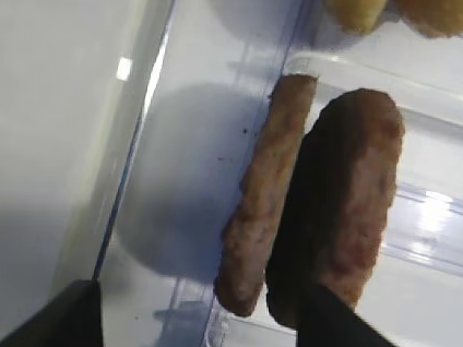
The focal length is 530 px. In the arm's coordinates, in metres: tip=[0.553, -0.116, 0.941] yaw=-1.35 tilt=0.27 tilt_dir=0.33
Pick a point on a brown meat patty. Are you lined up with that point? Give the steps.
Brown meat patty: at (249, 232)
Where the gripper would land: (212, 223)
Offset right in the picture ≈ 0.013 m
Offset up in the picture ≈ 0.011 m
Picture right, in the arm's axes = (cos(yaw), sin(yaw)) = (cos(-1.35), sin(-1.35)) = (0.219, -0.976)
Picture up, in the arm's axes = (-sin(yaw), cos(yaw)) = (0.976, 0.219)
Move = offset right × picture right + offset up × picture up = 0.013 × (0.219, -0.976) + 0.011 × (0.976, 0.219) = (0.014, -0.010) m
Goal = tip + move = (0.553, -0.116) + (0.014, -0.010) = (0.567, -0.126) m
Distance to move = √(0.014² + (-0.010)²) = 0.017 m
Lined up (within 0.02 m)? 0.017 < 0.02, so yes
